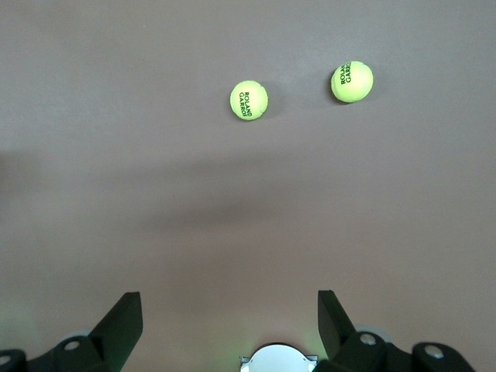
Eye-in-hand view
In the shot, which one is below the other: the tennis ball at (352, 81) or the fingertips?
the fingertips
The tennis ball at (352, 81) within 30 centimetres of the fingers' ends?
no
